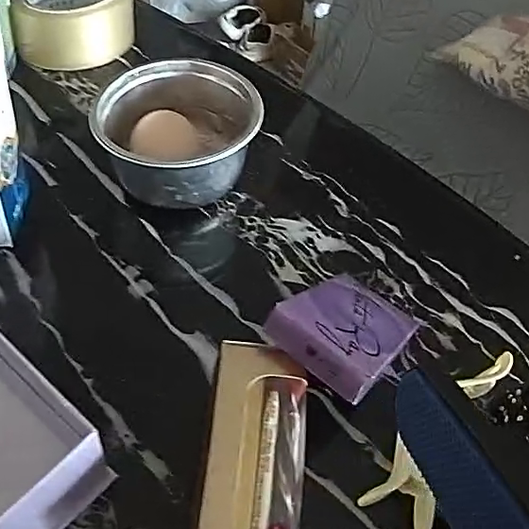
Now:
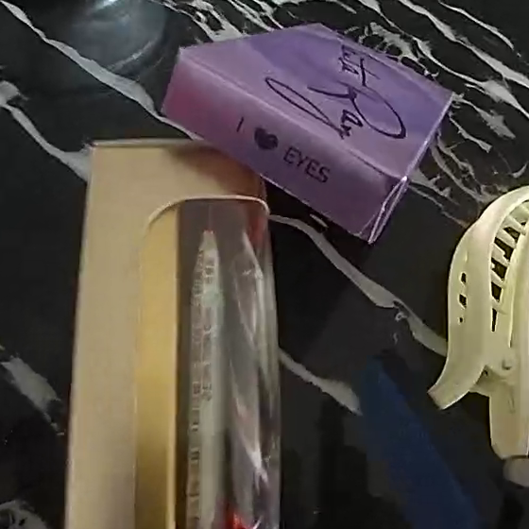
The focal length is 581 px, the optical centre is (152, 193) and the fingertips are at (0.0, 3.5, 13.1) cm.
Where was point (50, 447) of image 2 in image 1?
[163, 501]
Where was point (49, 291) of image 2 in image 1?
[169, 413]
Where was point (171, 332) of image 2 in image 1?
[255, 439]
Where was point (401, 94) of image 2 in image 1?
[383, 328]
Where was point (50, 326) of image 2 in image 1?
[169, 433]
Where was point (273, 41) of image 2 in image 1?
[321, 292]
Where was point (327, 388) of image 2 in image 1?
[321, 482]
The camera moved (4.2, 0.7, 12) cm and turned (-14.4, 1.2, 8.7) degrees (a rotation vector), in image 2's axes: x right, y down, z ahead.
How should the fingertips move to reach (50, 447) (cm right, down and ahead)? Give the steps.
In image 1: (163, 501)
Lens distortion: too large to triangulate
Depth by eye ≈ 13.6 cm
Right of the camera ≈ -2.6 cm
Down from the camera ≈ 6.4 cm
From the fingertips = (right, down, depth) − fingertips = (-2.6, 6.4, 13.6) − (0.0, 3.5, 13.1) = (-2.6, 2.9, 0.5) cm
Between the fingers? no
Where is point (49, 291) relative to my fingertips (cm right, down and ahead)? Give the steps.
In image 1: (169, 413)
Lens distortion: large, but it mostly cancels out here
Without the rotation = (169, 413) rotated by (14.4, -1.2, -8.7) degrees = (177, 254)
Shift in x = 177 − 49 = 128 px
Pixels from centre = 177 − 152 = 25 px
Depth = (focal length × move right − pixels from centre × move ahead) ÷ shift = (581 × 4.2 − 25 × 12) ÷ 128 = (2440.2 − 300) ÷ 128 = 2140.2 ÷ 128 = 16.7 cm
Right of the camera = (x − centre x) × depth ÷ focal length = (49 − 152) × 16.7 ÷ 581 = -3.0 cm
Down from the camera = (y − centre y) × depth ÷ focal length = (291 − 193) × 16.7 ÷ 581 = 2.8 cm
From the fingertips = (right, down, depth) − fingertips = (-3.0, 2.8, 16.7) − (0.0, 3.5, 13.1) = (-3.0, -0.7, 3.6) cm
Between the fingers? no
